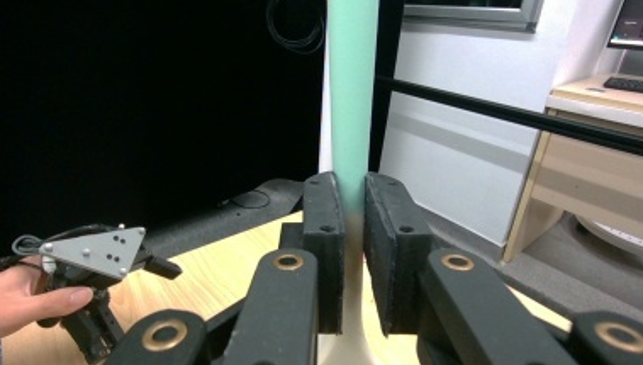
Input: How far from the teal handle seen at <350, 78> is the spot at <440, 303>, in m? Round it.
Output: approx. 0.05 m
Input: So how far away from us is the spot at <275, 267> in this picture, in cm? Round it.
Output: approx. 7 cm
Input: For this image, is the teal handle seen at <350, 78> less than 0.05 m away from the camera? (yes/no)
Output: no
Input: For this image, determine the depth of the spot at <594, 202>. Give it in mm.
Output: approx. 1274 mm
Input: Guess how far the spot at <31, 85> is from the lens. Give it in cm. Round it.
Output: approx. 111 cm
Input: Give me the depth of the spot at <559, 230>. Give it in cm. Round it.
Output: approx. 184 cm
